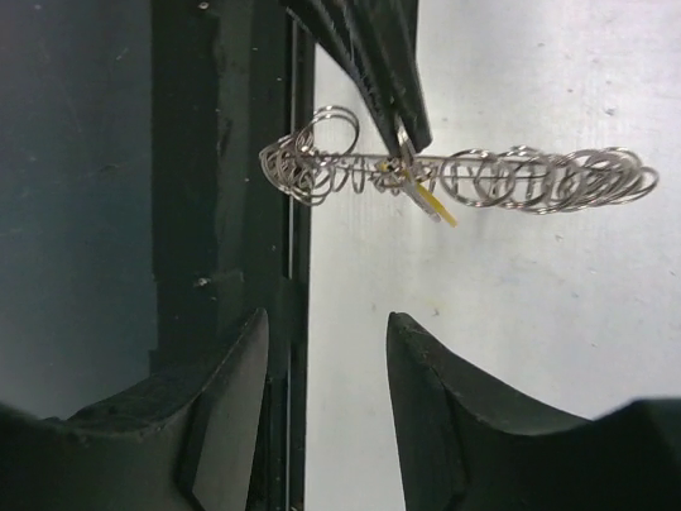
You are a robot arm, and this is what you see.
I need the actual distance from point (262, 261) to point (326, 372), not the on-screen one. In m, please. About 0.111 m.
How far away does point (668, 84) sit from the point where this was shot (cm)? Maybe 33.7 cm.
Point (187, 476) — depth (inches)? It's about 2.7 in away.
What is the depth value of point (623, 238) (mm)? Point (623, 238) sits about 350 mm away.
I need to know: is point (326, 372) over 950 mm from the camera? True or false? False
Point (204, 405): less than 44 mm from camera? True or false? False
